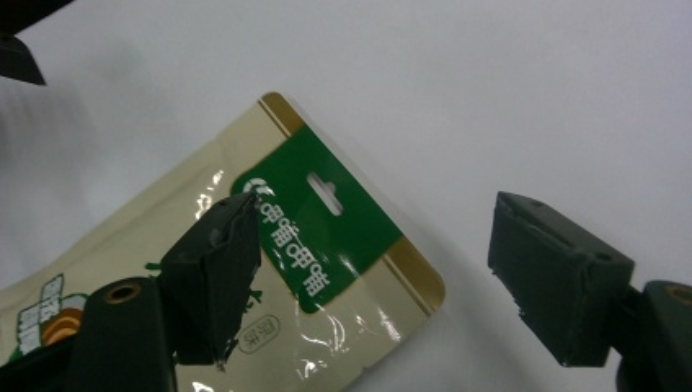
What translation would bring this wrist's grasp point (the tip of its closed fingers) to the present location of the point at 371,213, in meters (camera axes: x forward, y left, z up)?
(0.024, -0.001, 0.000)

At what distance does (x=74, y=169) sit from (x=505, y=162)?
0.726ft

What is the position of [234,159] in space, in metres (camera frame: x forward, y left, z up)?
(0.171, 0.053, 0.017)

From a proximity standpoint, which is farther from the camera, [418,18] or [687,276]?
[418,18]

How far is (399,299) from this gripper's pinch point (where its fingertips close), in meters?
0.032

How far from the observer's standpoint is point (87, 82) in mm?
219

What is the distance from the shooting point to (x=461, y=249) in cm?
13.8

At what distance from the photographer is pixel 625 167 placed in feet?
0.450

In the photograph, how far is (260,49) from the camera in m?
0.200

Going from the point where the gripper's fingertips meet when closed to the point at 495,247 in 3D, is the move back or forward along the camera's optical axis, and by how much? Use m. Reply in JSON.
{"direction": "back", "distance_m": 0.020}

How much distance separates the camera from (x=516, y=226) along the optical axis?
8.3cm

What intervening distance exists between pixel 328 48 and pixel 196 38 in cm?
8.7

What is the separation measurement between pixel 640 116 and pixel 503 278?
110 mm

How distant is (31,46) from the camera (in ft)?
0.803

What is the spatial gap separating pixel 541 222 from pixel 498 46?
0.406ft

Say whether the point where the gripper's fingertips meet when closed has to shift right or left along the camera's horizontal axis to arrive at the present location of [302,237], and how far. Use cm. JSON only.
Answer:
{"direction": "left", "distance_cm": 2.6}

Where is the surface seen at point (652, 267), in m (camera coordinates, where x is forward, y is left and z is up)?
(0.123, -0.107, -0.025)

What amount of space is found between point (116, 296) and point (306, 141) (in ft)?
0.356

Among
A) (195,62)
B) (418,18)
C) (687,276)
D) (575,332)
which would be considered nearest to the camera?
(575,332)

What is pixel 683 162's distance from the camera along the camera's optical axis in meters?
0.134

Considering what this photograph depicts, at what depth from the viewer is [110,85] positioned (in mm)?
214

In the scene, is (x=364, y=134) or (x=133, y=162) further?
(x=133, y=162)

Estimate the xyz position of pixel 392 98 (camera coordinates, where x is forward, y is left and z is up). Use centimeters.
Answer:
(17.0, -2.3, 4.6)

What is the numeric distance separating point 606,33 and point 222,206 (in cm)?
18.3

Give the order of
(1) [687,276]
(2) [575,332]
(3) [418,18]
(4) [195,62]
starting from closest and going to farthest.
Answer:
1. (2) [575,332]
2. (1) [687,276]
3. (3) [418,18]
4. (4) [195,62]

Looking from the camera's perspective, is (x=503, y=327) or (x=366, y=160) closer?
(x=503, y=327)

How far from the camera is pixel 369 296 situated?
126mm
